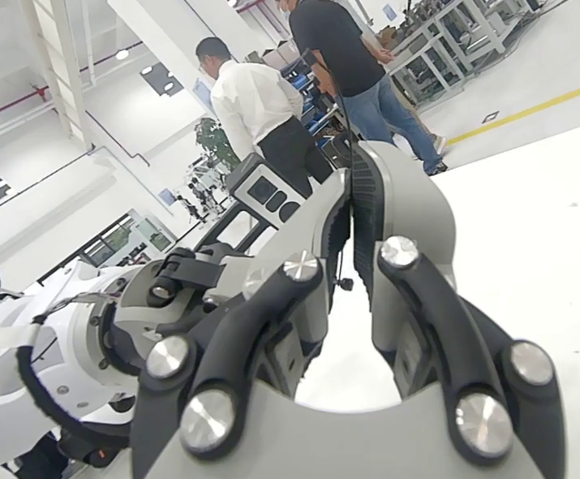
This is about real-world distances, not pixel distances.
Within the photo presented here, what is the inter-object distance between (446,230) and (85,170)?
7777 mm

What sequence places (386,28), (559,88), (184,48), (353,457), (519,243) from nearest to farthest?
(353,457) < (519,243) < (559,88) < (386,28) < (184,48)

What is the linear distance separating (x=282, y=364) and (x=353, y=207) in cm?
5.3

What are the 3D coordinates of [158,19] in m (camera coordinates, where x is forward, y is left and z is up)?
(4.090, 1.533, 2.583)

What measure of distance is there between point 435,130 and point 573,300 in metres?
3.160

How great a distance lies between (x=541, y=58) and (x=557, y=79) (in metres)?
0.598

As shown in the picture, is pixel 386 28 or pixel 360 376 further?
pixel 386 28

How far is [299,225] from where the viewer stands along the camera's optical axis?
0.362 feet

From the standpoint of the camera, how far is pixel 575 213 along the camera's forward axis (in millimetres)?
343

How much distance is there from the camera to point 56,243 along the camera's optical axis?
669.2cm

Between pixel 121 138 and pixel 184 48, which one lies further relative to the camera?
pixel 121 138

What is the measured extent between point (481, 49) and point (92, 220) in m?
6.586

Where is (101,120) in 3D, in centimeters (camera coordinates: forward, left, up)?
(671.3, 327.5, 217.5)

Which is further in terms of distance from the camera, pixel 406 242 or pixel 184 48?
pixel 184 48

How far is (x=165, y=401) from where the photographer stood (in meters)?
0.077

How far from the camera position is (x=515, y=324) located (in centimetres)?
32.4

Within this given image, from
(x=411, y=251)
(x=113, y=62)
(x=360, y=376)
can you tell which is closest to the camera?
(x=411, y=251)

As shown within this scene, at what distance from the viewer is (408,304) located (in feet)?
0.274

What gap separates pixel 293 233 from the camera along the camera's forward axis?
0.357 feet

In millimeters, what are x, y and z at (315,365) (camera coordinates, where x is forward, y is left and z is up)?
(532, -41, -163)

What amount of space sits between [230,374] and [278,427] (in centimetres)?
1.3

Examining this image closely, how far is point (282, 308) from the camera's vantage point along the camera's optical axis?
0.086m

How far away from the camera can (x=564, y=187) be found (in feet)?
1.241
